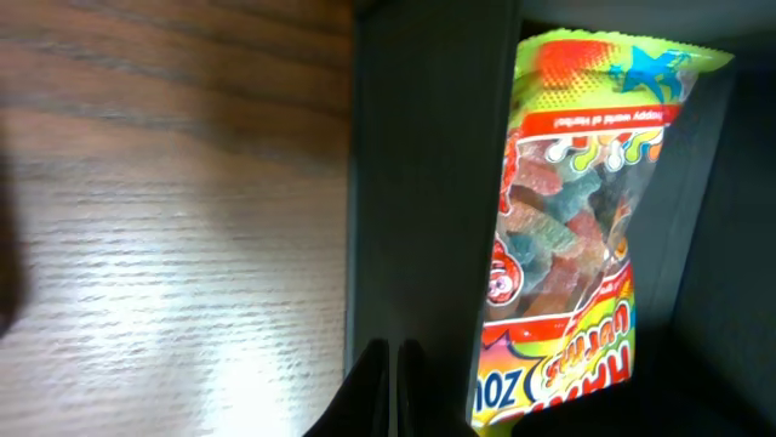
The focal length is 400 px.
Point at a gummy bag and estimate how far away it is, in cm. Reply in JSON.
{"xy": [602, 86], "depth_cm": 13.8}
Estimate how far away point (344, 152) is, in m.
0.138
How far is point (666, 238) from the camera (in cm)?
20.9
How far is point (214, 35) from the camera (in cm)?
11.5
